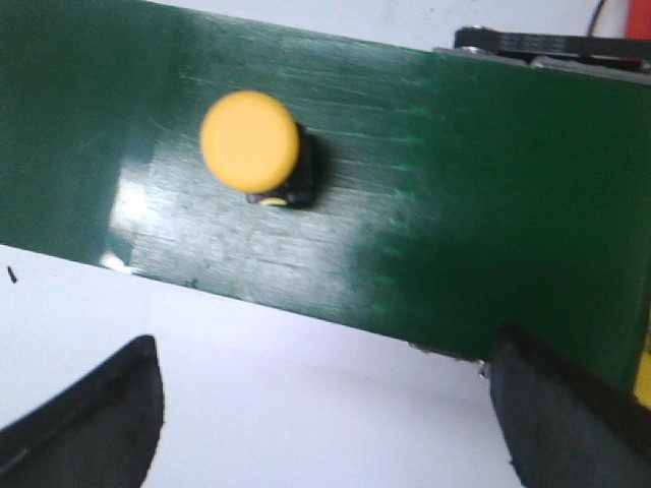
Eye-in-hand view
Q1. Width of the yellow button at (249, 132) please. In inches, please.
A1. 1.5 inches

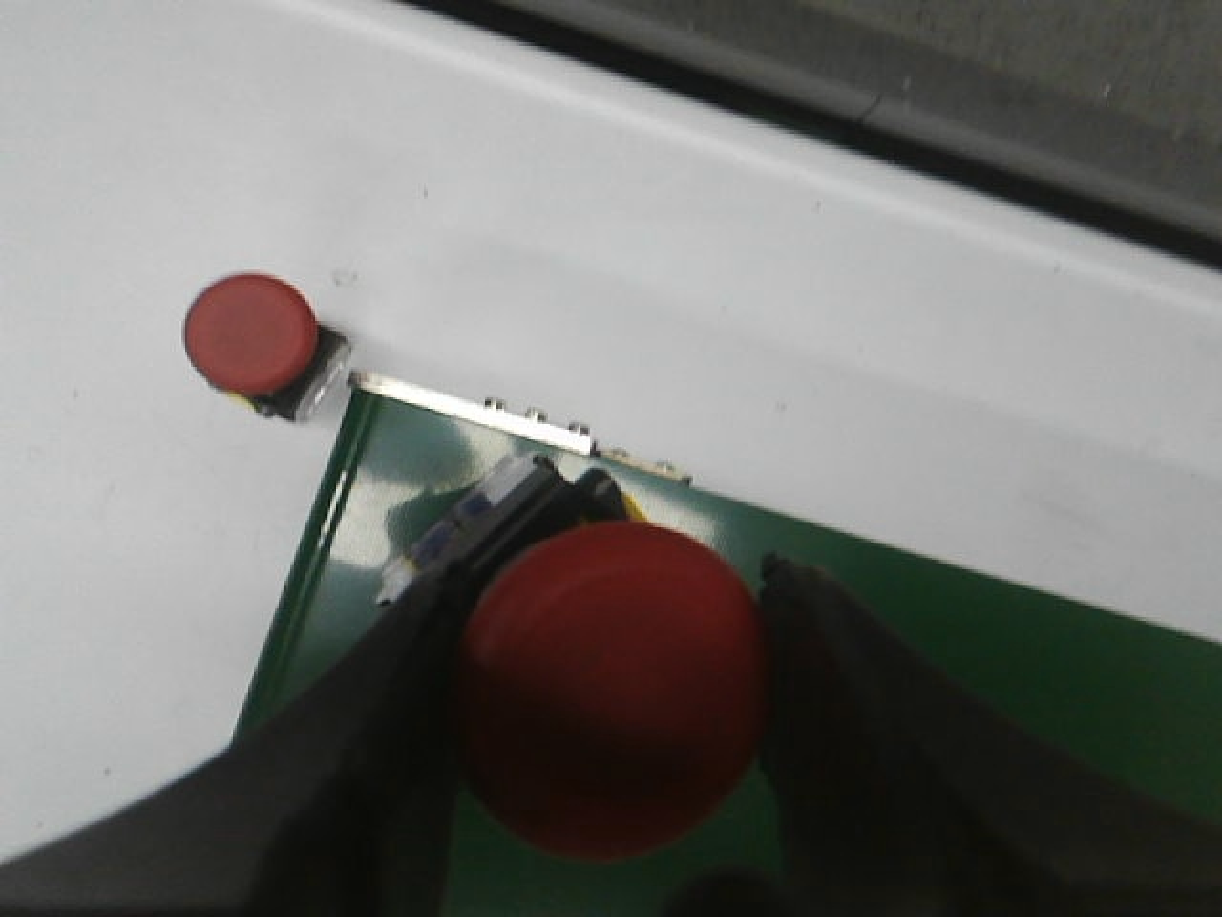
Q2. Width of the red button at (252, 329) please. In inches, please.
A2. 1.4 inches

